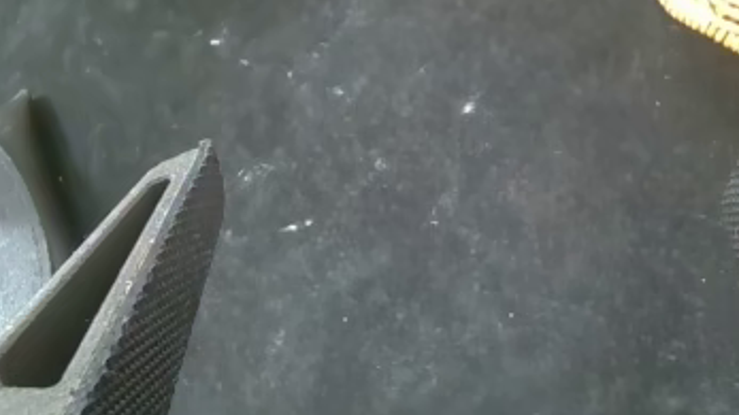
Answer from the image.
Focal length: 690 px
(1) Please tell me the depth of the point at <248, 394> as seen from the camera. Use mm. A rough figure will do. Answer in a sentence.
Solution: In camera coordinates, the point at <248, 394> has a depth of 222 mm.
(2) Please determine how far apart the point at <629, 11> and the point at <256, 75> are. Use mm. A rough figure will do. Answer in a sentence.
Solution: The Euclidean distance from the point at <629, 11> to the point at <256, 75> measures 146 mm.
(3) Which of these two is further from the camera: the point at <314, 258>, the point at <133, 124>? Answer in a sentence.
Solution: Out of the point at <314, 258> and the point at <133, 124>, the one further from the camera is the point at <133, 124>.
(4) Compared to the point at <629, 11>, how much farther from the lens is the point at <256, 75>? Use mm. A rough figure will do. Answer in a sentence.
Solution: The point at <256, 75> is more remote from the camera than the point at <629, 11> by 40 mm.
(5) Depth to the point at <245, 39>, please. Use mm. A rough figure will do. Answer in a sentence.
Solution: The camera's distance to the point at <245, 39> comes out to 294 mm.
(6) What distance is the point at <352, 94> from the camera at? Use mm. A rough figure will do. Answer in a sentence.
Solution: The point at <352, 94> sits 264 mm from the camera.
